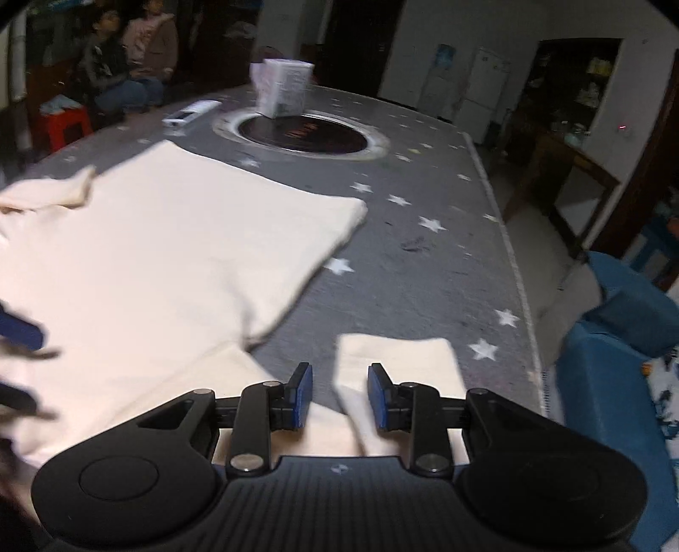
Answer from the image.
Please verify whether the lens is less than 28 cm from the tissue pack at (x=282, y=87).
no
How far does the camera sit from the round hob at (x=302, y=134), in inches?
19.1 in
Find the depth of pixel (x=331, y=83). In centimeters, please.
395.5 cm
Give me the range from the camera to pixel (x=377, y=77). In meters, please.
3.848 m
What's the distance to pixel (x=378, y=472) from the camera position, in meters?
0.052 m
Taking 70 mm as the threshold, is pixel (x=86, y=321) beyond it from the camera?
yes
